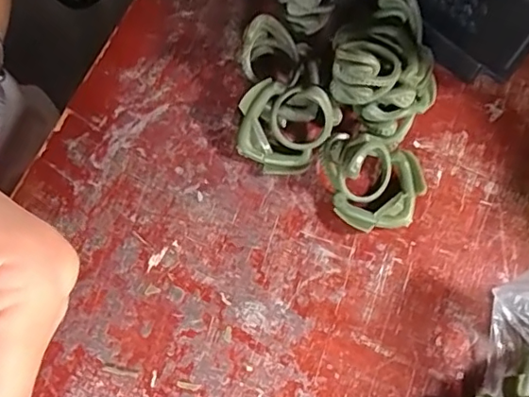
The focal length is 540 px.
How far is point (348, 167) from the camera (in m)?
0.187
